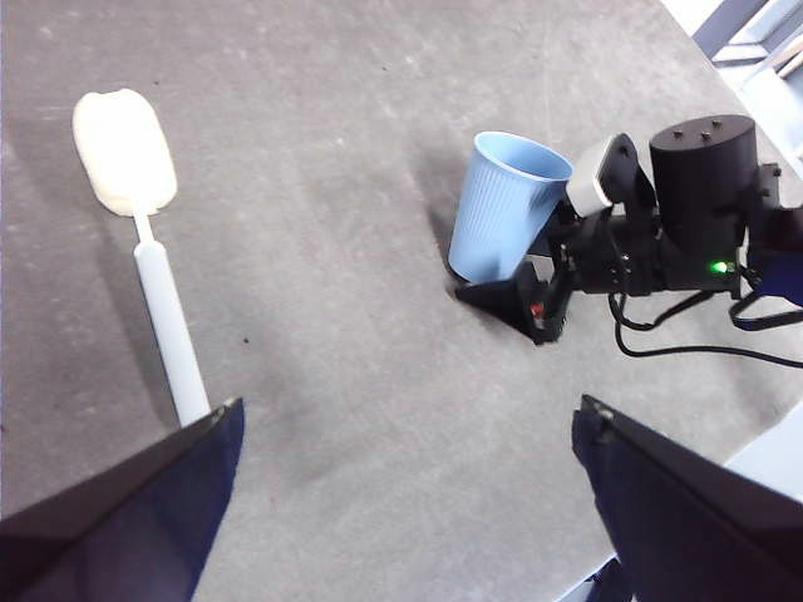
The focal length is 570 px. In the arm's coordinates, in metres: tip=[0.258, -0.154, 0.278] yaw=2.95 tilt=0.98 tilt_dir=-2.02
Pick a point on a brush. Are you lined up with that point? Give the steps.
Brush: at (164, 315)
Spot straight below the gripper: (250, 585)
Error right in the picture ~ -0.079 m
Error up in the picture ~ 0.152 m
Picture right, in the arm's axes = (cos(yaw), sin(yaw)) = (cos(2.95), sin(2.95)) = (-0.982, 0.190)
Picture up, in the arm's axes = (-sin(yaw), cos(yaw)) = (-0.190, -0.982)
Move = error right * picture right + error up * picture up = -0.079 * (-0.982, 0.190) + 0.152 * (-0.190, -0.982) = (0.049, -0.164) m
New position = tip + move = (0.258, -0.154) + (0.049, -0.164) = (0.307, -0.318) m
Distance to move = sqrt(0.049**2 + (-0.164)**2) = 0.171 m
Lined up (within 0.02 m)? 0.171 >= 0.02, so no
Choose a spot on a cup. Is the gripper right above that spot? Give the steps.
Cup: at (502, 207)
Spot straight below the gripper: (250, 585)
Error right in the picture ~ 0.137 m
Error up in the picture ~ 0.251 m
Picture right, in the arm's axes = (cos(yaw), sin(yaw)) = (cos(2.95), sin(2.95)) = (-0.982, 0.190)
Picture up, in the arm's axes = (-sin(yaw), cos(yaw)) = (-0.190, -0.982)
Move = error right * picture right + error up * picture up = 0.137 * (-0.982, 0.190) + 0.251 * (-0.190, -0.982) = (-0.182, -0.220) m
New position = tip + move = (0.258, -0.154) + (-0.182, -0.220) = (0.076, -0.374) m
Distance to move = sqrt((-0.182)**2 + (-0.220)**2) = 0.286 m
Lined up (within 0.02 m)? 0.286 >= 0.02, so no
